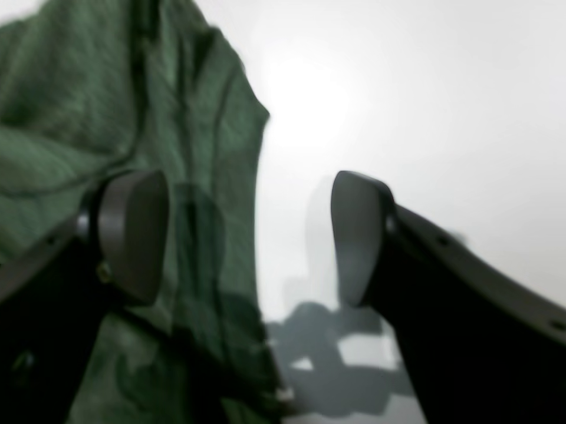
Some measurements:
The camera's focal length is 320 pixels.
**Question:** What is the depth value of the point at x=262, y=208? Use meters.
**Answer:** 0.135 meters.

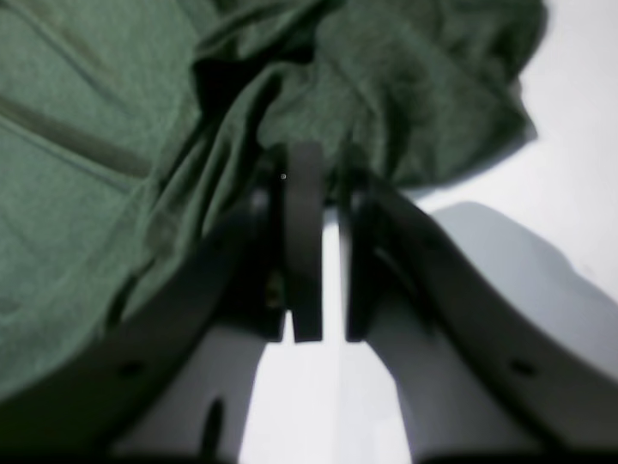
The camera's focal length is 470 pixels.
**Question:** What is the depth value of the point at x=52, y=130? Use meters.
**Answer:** 0.315 meters.

